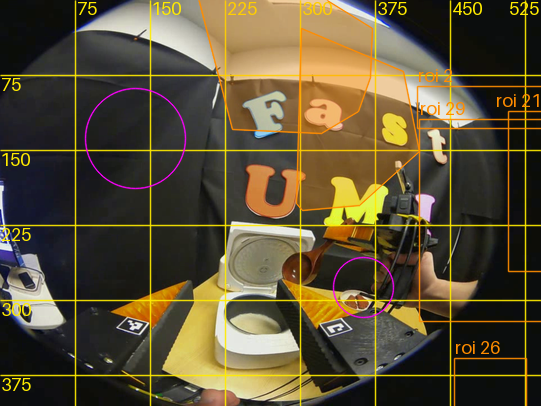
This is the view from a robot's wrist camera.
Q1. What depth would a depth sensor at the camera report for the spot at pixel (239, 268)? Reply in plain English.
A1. Depth: 45.8 cm.

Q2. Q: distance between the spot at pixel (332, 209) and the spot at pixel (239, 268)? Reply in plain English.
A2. I'd say 61.6 cm.

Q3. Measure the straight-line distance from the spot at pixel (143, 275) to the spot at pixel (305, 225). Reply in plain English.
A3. It comes to 87.3 cm.

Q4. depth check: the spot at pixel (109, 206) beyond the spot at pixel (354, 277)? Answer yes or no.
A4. no

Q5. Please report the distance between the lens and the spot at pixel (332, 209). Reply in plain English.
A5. Approximately 89.2 cm.

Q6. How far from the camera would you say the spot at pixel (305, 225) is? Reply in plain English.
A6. The camera is 91.2 cm from the spot at pixel (305, 225).

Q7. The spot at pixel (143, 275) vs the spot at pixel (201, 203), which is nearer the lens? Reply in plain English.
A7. Closer: the spot at pixel (143, 275)

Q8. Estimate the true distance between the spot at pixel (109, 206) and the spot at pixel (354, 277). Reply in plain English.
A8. Looks like 123.3 cm.

